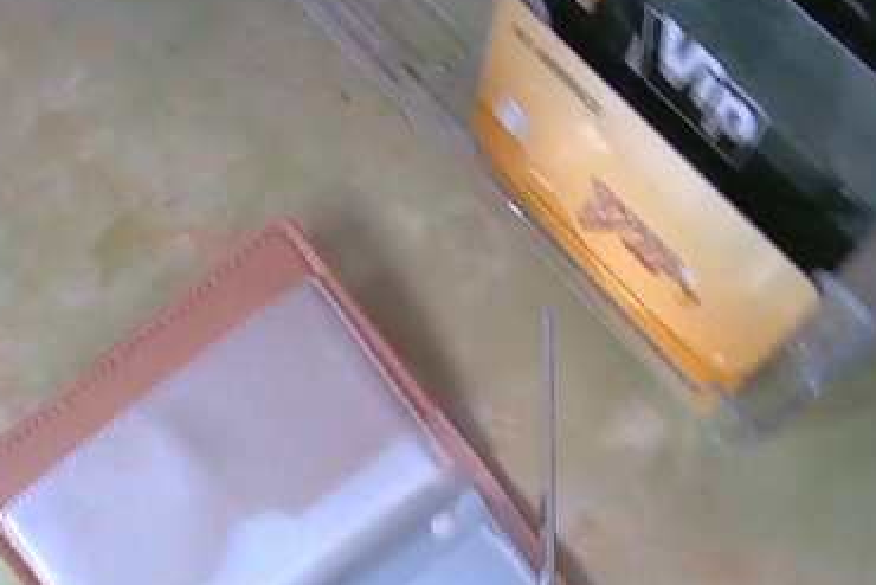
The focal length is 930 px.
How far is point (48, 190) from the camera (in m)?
0.25
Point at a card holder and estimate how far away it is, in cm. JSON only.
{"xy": [242, 515], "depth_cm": 21.5}
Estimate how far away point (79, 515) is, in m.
0.22
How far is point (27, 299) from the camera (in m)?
0.24
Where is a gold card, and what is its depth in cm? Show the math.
Location: (642, 223)
Opposite edges: (483, 72), (773, 351)
Size in pixels = √((773 - 483)² + (351 - 72)²) = 402 px
Physical size ≈ 8.5 cm
Depth = focal length × physical size / size in pixels = 930 × 8.5 / 402 = 19.7 cm
